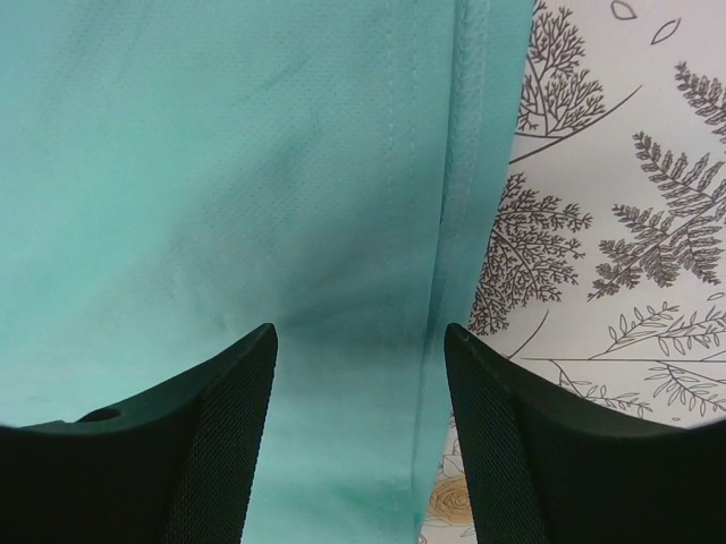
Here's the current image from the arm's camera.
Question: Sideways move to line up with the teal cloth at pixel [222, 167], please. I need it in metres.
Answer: Roughly 0.039 metres to the left.

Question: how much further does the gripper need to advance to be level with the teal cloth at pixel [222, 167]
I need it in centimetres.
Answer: Around 2.5 centimetres to go.

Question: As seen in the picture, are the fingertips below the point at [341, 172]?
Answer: Yes.

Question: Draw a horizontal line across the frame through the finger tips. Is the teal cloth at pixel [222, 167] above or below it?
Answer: The teal cloth at pixel [222, 167] appears above the finger tips in the frame.

